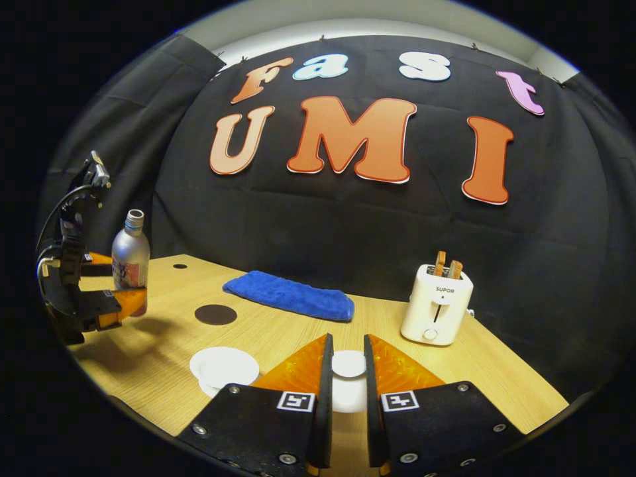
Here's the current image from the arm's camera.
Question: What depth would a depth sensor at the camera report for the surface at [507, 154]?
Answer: around 0.346m

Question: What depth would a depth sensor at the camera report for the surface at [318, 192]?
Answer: around 0.593m

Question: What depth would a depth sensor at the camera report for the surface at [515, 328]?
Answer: around 0.375m

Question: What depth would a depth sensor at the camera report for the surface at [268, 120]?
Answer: around 0.627m

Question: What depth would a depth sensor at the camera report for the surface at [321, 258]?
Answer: around 0.621m

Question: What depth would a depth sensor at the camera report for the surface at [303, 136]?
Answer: around 0.584m

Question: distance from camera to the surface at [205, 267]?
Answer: around 0.705m

